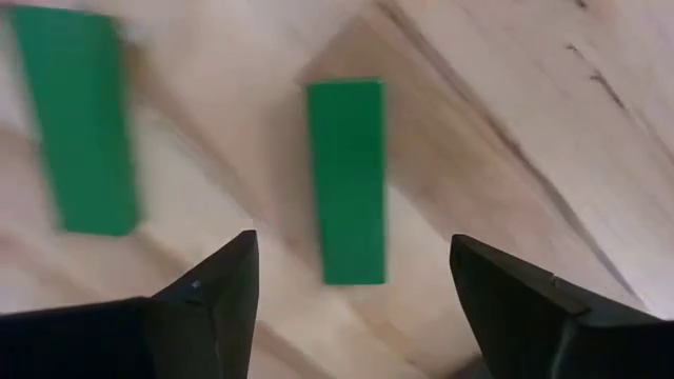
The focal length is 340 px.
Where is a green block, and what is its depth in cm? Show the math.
Pixel: (348, 178)
Edges: (312, 181), (384, 181)
Apparent span = 384 - 312 = 72 px
Actual span: about 2.7 cm
Depth = focal length * actual span / apparent span = 340 * 2.7 / 72 = 12.8 cm
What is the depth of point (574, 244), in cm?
13.9
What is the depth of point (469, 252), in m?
0.09
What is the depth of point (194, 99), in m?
0.12
